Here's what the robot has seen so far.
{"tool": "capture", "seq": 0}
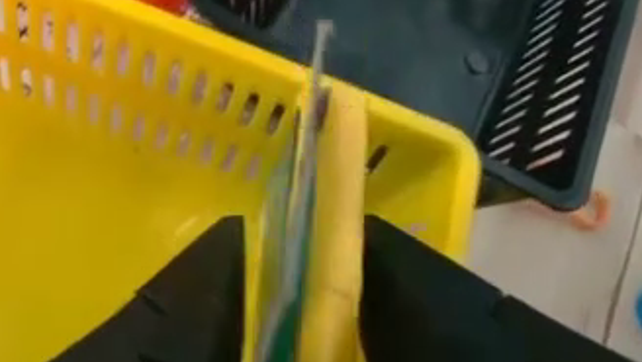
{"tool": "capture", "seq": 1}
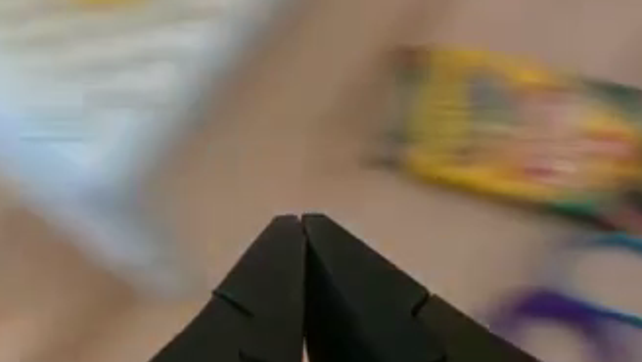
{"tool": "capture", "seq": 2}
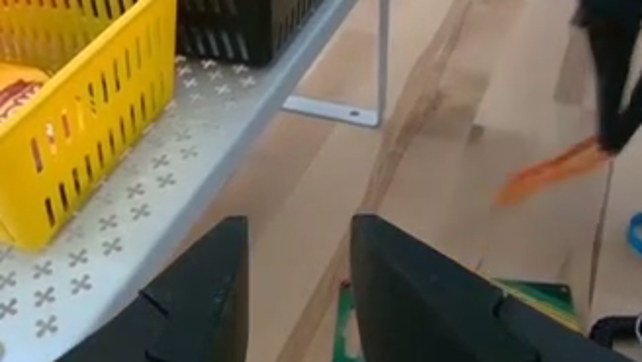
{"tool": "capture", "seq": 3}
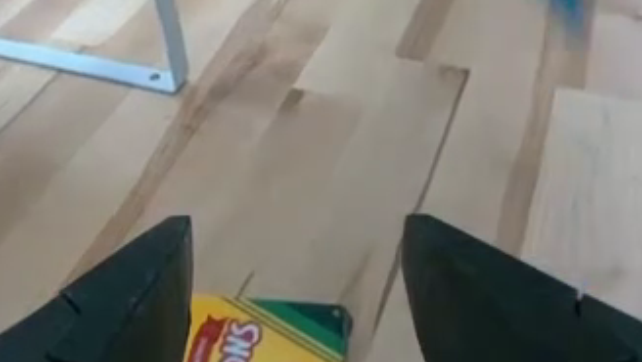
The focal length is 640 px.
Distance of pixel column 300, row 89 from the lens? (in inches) 13.9 inches
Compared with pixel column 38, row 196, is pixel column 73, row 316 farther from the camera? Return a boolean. false
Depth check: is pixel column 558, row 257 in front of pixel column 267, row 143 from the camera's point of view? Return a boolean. true
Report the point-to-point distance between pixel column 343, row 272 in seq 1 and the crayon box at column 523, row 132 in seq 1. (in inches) 9.4 inches
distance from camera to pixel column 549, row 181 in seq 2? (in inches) 15.6 inches
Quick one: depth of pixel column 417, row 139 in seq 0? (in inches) 6.2 inches
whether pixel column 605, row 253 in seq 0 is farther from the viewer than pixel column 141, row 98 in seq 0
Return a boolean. true
